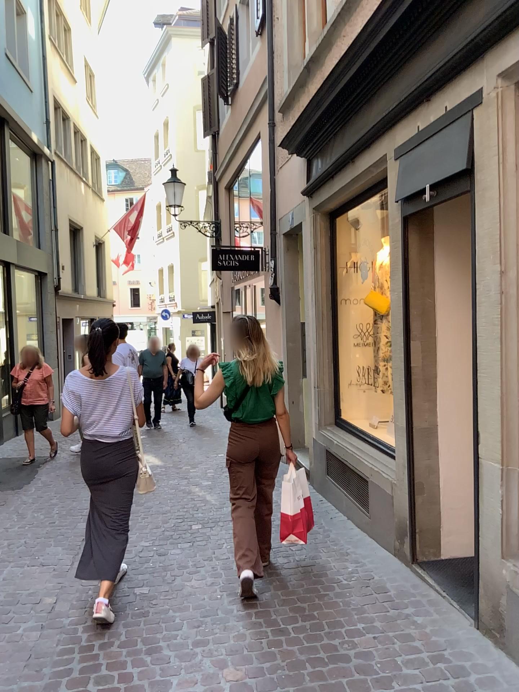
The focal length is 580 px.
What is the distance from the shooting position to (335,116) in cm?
429

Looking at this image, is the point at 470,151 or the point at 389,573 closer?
the point at 470,151

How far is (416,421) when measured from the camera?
3588 mm

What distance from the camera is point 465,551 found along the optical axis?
3.57 meters

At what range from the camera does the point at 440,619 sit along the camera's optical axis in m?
2.86

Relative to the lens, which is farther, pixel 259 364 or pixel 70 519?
pixel 70 519

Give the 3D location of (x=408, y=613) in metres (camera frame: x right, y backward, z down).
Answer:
(0.75, -2.93, 1.37)

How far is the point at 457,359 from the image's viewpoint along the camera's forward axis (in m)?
3.40

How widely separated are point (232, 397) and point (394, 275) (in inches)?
49.4

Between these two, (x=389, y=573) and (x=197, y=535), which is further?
(x=197, y=535)

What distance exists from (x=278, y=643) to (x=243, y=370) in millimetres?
1458

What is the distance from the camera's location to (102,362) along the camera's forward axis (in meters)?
3.21

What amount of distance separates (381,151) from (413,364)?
1358 mm

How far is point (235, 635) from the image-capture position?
2.86m

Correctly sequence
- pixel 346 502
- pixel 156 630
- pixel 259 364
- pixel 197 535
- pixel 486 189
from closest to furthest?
pixel 486 189
pixel 156 630
pixel 259 364
pixel 197 535
pixel 346 502

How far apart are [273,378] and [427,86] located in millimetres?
1817

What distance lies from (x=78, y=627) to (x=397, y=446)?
6.95ft

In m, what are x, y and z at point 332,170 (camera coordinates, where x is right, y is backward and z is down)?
(0.57, -4.56, -1.37)

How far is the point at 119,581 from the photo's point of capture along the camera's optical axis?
11.5 feet

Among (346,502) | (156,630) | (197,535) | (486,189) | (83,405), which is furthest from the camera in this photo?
(346,502)

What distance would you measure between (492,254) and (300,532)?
2097 mm

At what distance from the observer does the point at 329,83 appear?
13.2 feet

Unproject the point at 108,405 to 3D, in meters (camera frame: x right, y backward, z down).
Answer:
(-0.85, -3.23, 0.34)
